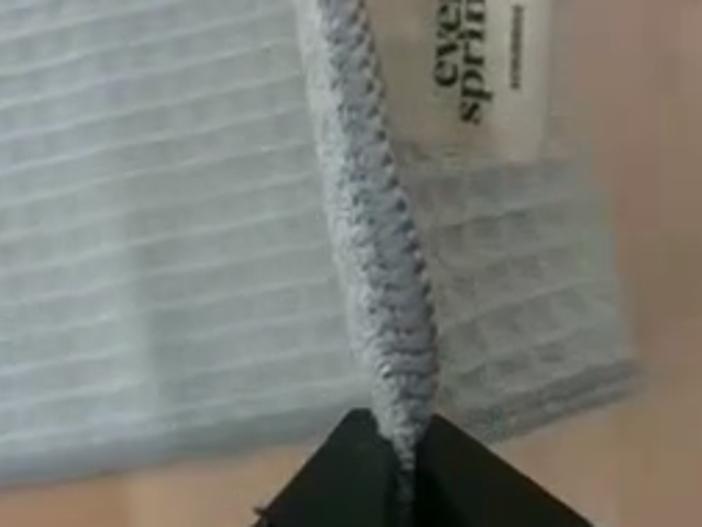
how far apart the surface at x=531, y=459 and the surface at x=106, y=381
I need it in millimetres. Tell me briefly. -> They're about 83mm apart.
What is the true 3D distance from the surface at x=231, y=345 to the surface at x=495, y=500 in millimetres? Tell me briefly. -> 99mm
Would you say the surface at x=270, y=461 sits under 300mm away from the camera? Answer yes or no. -> Yes
How far off is the surface at x=59, y=245 from whoever took this picture in millimetres? Tell me briefly. -> Depth: 175mm.
camera to the surface at x=531, y=459 longer than camera to the surface at x=495, y=500? Answer yes or no. -> Yes
The surface at x=231, y=345: more than 70mm from the lens or not? Answer yes or no. -> Yes
